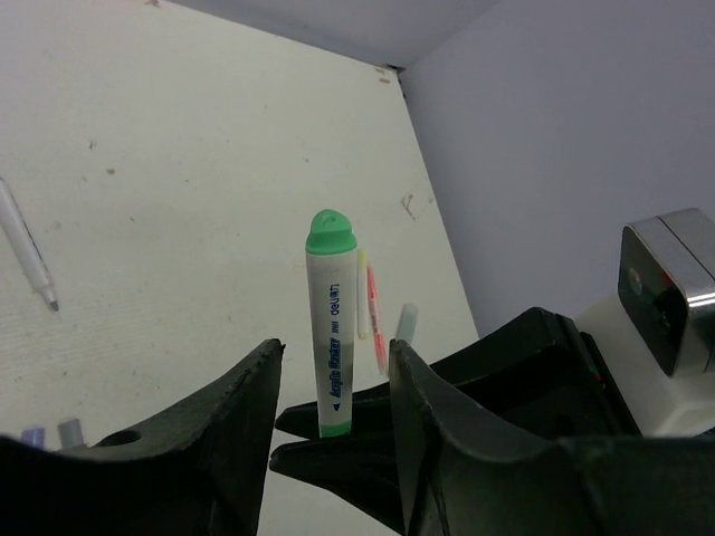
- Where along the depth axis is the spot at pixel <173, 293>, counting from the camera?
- 40.7 cm
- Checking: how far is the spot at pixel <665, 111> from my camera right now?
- 59.9 cm
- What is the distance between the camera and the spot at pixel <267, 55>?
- 57.6 cm
